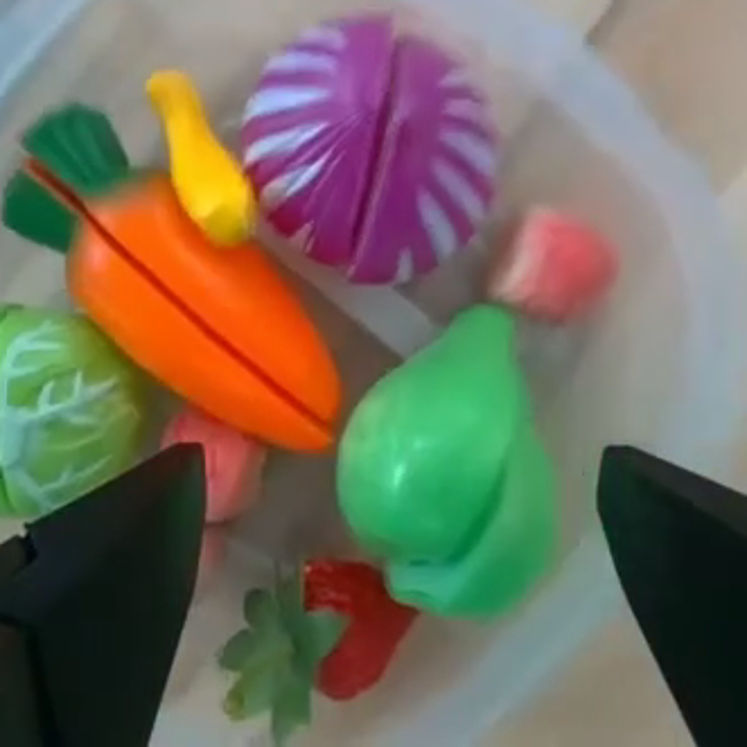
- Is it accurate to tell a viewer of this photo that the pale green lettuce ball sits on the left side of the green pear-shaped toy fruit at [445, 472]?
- yes
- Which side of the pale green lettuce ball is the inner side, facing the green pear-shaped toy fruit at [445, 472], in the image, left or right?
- right
